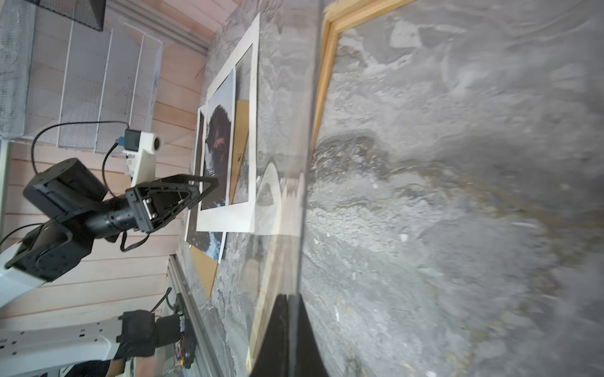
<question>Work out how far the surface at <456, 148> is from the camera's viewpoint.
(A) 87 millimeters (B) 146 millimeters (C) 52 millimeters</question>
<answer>(B)</answer>
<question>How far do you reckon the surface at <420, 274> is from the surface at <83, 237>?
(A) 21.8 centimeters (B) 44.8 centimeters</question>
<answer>(B)</answer>
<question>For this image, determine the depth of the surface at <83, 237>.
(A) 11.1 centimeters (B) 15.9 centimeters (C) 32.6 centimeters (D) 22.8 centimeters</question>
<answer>(C)</answer>
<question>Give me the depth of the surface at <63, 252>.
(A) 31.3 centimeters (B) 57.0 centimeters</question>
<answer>(A)</answer>
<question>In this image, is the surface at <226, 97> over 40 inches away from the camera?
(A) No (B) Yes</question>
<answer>(A)</answer>
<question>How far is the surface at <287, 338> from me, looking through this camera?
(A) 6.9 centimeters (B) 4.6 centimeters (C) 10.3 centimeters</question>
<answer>(A)</answer>
